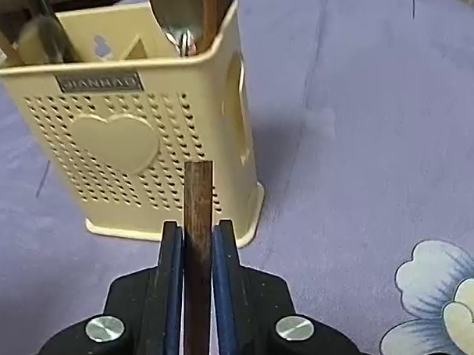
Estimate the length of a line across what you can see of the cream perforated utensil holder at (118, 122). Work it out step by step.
Physical span ≈ 16.6 cm
Edge pixels: (111, 7), (144, 239)
Span in pixels = sqrt((144 - 111)^2 + (239 - 7)^2) = 234 px
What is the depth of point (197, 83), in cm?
23.5
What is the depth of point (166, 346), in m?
0.08
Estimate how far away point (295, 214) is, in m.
0.33
